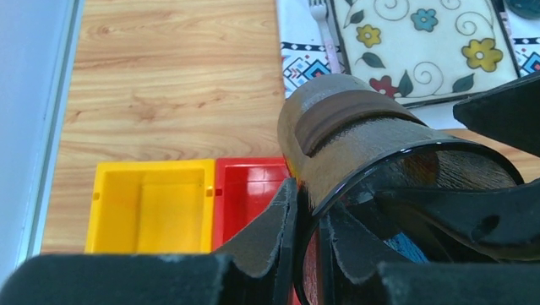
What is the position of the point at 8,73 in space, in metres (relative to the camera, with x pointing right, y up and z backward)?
(-0.325, 0.100, -0.488)

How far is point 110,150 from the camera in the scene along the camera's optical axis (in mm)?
476

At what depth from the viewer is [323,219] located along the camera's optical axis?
0.100 metres

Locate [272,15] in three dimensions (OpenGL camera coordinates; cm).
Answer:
(0.4, 18.9, -50.2)

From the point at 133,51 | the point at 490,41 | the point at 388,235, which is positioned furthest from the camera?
the point at 133,51

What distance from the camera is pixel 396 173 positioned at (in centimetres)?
16.6

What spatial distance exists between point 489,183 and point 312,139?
0.067 metres

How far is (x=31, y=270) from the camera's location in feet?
0.123

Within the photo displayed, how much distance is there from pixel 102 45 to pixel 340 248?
52.8cm

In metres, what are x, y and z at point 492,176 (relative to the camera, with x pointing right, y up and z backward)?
(0.077, -0.008, -0.118)

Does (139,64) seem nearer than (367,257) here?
No

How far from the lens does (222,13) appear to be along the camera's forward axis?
511 mm

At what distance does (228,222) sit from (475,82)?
0.336m

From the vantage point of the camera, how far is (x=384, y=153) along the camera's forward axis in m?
0.102

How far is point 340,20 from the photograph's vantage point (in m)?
0.461

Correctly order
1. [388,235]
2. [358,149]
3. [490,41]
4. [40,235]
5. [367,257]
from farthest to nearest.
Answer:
[40,235]
[490,41]
[388,235]
[358,149]
[367,257]

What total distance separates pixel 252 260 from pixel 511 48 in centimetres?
49.2

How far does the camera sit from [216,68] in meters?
0.490

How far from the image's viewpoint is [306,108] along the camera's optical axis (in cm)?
16.8

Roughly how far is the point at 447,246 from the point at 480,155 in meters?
0.034

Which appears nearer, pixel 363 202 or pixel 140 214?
pixel 363 202

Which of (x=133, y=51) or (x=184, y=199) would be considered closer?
(x=184, y=199)

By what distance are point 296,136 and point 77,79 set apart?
1.459 ft
